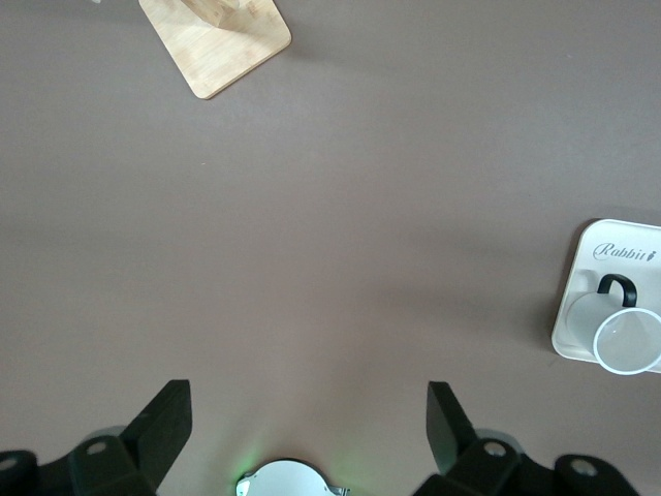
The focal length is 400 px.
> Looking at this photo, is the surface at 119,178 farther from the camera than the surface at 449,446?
yes
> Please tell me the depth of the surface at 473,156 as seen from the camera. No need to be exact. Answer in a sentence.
Its depth is about 57 cm.
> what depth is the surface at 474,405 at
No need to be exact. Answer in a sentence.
The surface at 474,405 sits about 66 cm away.
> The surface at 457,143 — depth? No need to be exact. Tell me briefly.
57 cm.
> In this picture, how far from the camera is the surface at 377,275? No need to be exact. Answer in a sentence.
Its depth is about 62 cm.
